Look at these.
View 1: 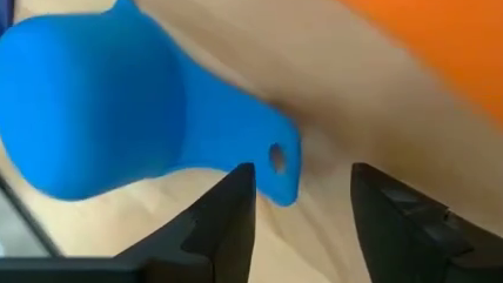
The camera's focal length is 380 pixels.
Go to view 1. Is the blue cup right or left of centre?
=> left
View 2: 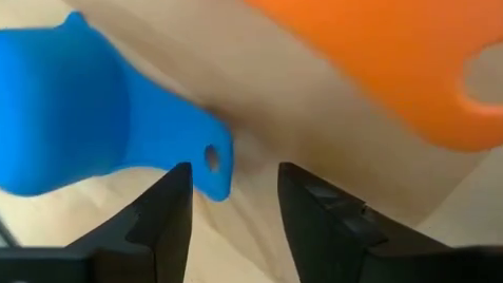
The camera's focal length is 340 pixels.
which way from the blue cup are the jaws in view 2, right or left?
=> right
